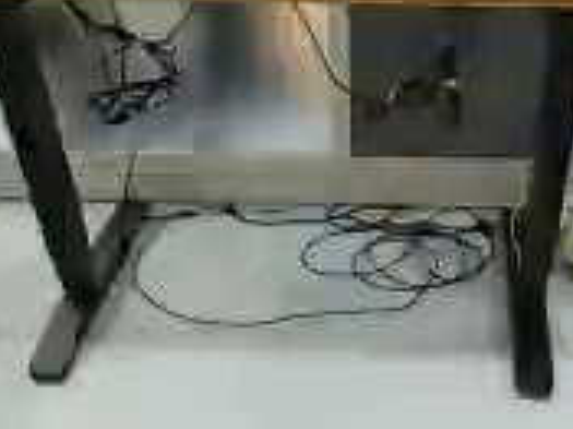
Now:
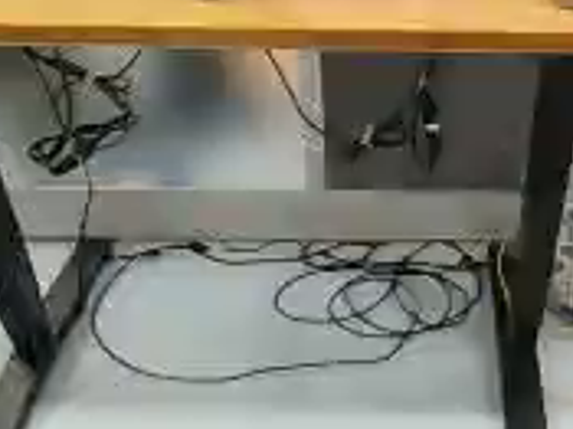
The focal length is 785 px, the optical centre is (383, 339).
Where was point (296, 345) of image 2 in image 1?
[322, 295]
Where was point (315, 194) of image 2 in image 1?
[340, 161]
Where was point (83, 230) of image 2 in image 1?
[125, 192]
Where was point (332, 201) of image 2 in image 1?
[356, 167]
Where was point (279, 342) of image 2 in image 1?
[306, 292]
